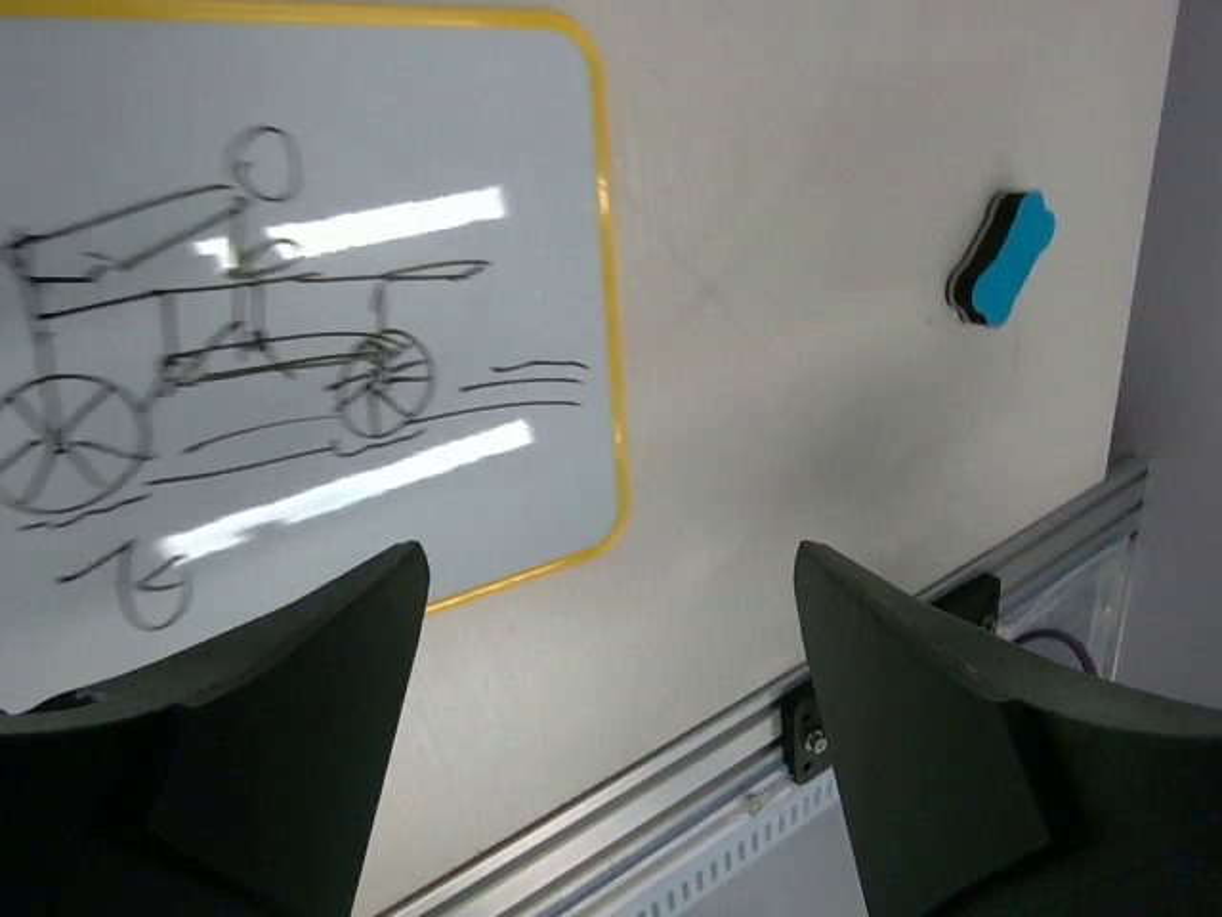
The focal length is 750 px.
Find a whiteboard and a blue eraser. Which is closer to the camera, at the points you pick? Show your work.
Whiteboard: pixel (308, 300), depth ≈ 24.2 cm
Blue eraser: pixel (1016, 230), depth ≈ 39.2 cm
Depths: 24.2 < 39.2
Closer to the camera: whiteboard
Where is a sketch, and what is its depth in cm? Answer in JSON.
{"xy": [86, 428], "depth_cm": 22.5}
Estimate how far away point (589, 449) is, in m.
0.313
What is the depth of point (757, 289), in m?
0.323
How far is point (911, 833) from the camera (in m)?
0.093
